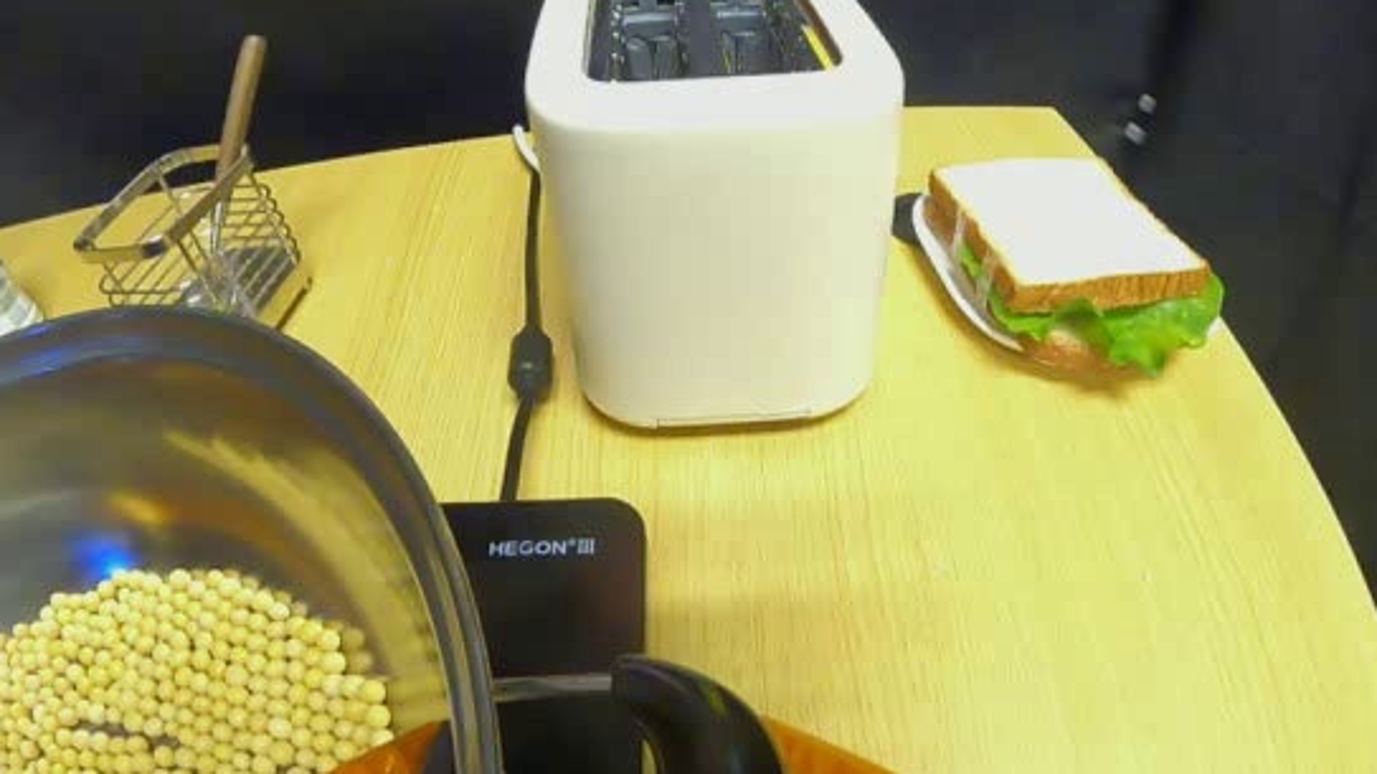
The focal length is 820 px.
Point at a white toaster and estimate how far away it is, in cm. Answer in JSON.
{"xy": [716, 178], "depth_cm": 23.0}
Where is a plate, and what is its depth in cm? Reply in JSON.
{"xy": [962, 290], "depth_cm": 34.1}
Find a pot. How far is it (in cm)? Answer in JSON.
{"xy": [82, 508], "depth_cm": 20.8}
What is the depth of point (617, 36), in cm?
29.7
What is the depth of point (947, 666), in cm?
23.4
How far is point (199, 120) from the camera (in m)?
0.639
